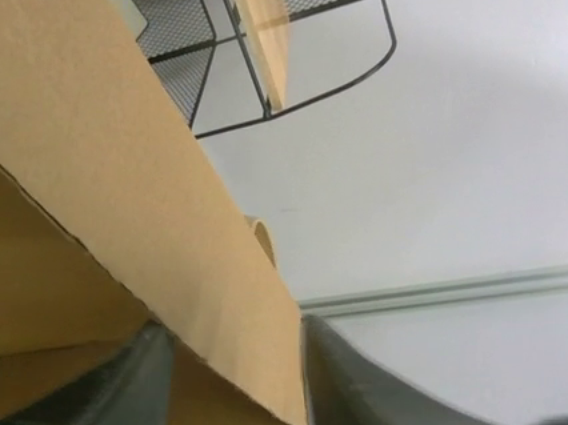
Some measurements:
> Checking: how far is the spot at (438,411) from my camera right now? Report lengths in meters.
0.08 meters
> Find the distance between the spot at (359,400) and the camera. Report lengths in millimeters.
84 millimeters
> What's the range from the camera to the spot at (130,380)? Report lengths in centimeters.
9 centimeters
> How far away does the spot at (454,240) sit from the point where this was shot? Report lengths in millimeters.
761 millimeters
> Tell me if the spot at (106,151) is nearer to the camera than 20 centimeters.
yes
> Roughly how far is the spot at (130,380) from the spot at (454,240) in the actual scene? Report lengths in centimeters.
72 centimeters
